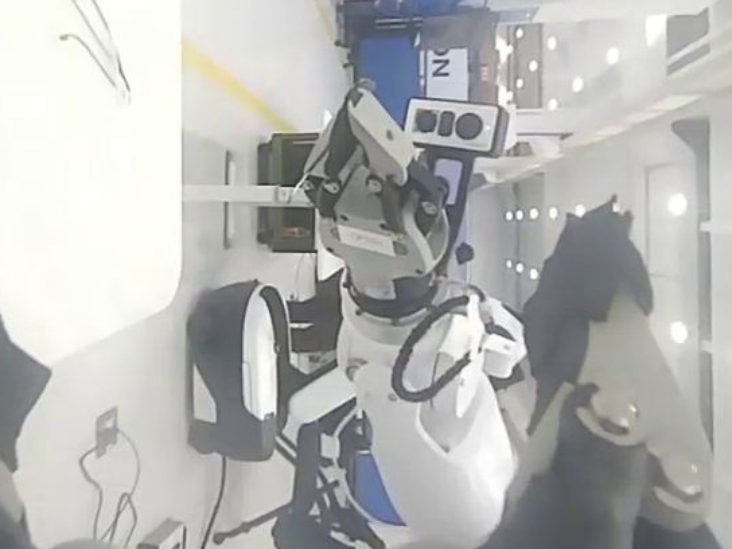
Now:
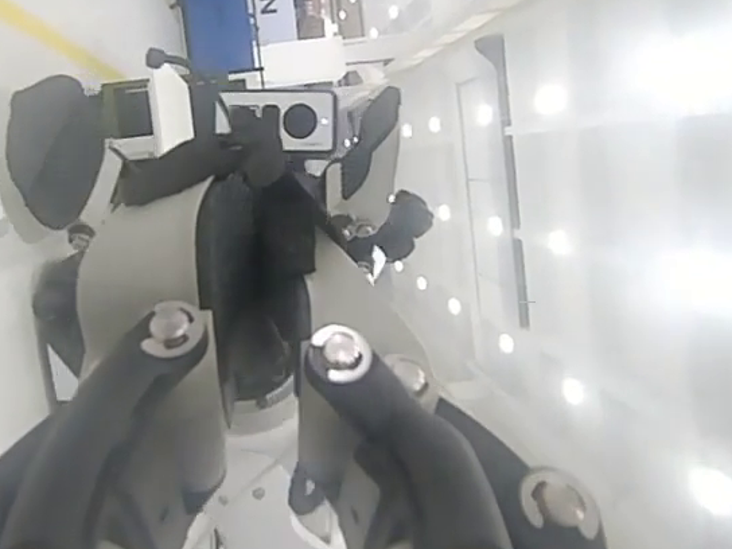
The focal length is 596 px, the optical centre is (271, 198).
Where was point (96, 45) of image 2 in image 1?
[271, 97]
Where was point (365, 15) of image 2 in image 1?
[545, 85]
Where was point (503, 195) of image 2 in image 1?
[693, 298]
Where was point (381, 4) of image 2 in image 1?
[564, 76]
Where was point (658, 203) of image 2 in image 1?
out of view
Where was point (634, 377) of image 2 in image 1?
out of view
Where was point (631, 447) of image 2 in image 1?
out of view
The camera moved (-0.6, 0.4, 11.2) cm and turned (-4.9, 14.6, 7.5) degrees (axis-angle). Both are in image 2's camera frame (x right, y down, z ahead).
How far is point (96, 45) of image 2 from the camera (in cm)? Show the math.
In image 1: (271, 97)
Lens distortion: small
Corrected for the turn = (271, 97) rotated by (4.9, -14.6, -7.5) degrees = (97, 50)
Disparity in y = 50 - 45 = 5 px, too small to triangulate
Depth ≈ 347.0 cm
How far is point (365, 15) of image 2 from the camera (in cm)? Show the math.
In image 1: (545, 85)
Lens distortion: small
Corrected for the turn = (545, 85) rotated by (4.9, -14.6, -7.5) degrees = (362, 18)
Disparity in x = 362 - 365 = -3 px, too small to triangulate
Depth ≈ 740.2 cm
